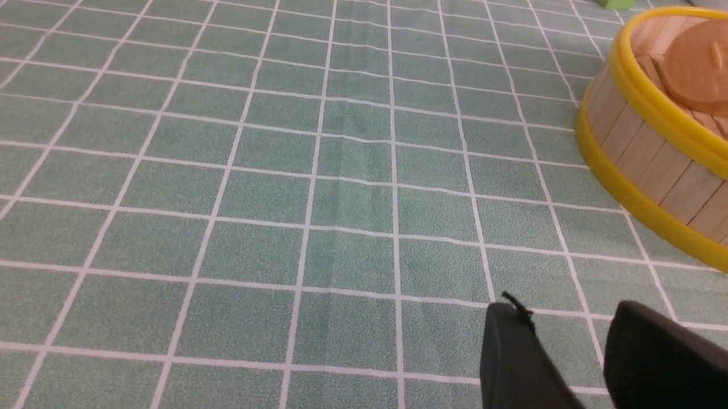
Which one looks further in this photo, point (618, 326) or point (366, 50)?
point (366, 50)

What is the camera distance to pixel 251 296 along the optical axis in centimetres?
24.6

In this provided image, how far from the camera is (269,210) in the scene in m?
0.287

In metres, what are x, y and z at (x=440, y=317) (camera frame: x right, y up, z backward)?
(0.036, -0.053, -0.253)

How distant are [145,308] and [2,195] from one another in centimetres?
10.7

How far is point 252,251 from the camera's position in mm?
264

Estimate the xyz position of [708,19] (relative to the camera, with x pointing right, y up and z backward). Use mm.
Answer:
(255, 143, -382)

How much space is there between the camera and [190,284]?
24.5 cm

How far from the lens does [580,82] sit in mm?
442

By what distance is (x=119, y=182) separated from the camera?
283 mm

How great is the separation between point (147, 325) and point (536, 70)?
14.59 inches

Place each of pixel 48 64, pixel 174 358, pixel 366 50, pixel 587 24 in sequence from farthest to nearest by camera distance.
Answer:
pixel 587 24, pixel 366 50, pixel 48 64, pixel 174 358

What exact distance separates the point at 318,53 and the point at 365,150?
4.82 inches

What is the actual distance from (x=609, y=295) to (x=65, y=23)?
41.7cm

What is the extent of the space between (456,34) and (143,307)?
368 millimetres

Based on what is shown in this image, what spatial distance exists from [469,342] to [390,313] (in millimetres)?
40

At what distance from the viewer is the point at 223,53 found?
39.3 centimetres

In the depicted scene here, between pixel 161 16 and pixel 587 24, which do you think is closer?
pixel 161 16

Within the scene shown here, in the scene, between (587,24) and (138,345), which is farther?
(587,24)

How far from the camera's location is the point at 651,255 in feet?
0.997

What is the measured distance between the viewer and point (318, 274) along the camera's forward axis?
261mm

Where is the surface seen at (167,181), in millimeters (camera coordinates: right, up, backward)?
(-112, 17, -290)

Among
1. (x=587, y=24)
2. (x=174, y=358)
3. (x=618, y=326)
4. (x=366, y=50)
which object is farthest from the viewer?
(x=587, y=24)
